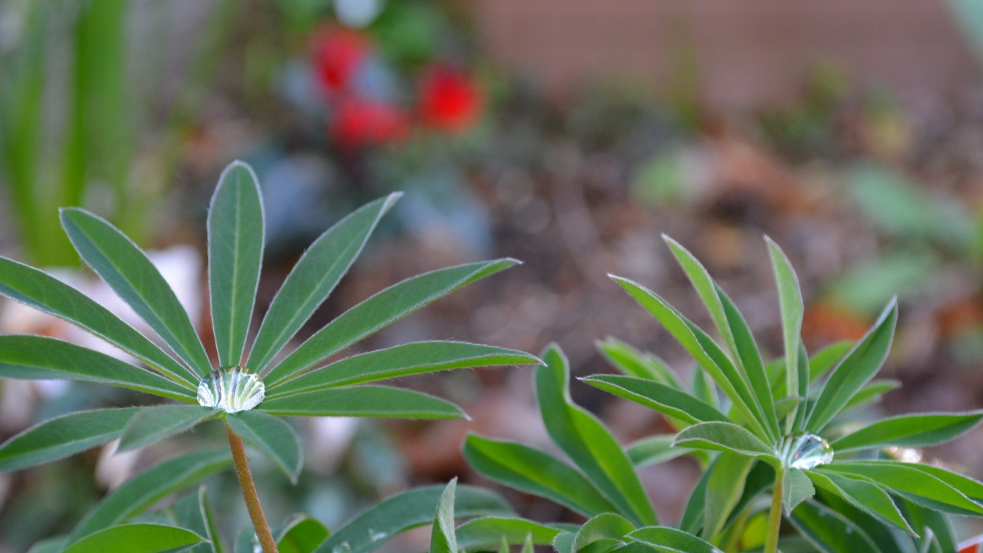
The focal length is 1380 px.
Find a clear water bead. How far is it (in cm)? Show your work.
Pixel: (231, 390)
Opposite edges: (195, 391), (266, 389)
Size in pixels = sqrt((266 - 195)^2 + (391 - 389)^2) = 71 px
Real size: about 1.0 cm
Distance = focal length * real size / size in pixels = 1380 * 1.0 / 71 = 19.4 cm
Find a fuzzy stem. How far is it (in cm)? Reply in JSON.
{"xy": [262, 524], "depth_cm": 19.3}
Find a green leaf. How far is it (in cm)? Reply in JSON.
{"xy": [46, 364], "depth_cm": 18.9}
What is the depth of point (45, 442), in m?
0.184
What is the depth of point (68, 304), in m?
0.195
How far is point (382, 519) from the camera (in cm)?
22.7
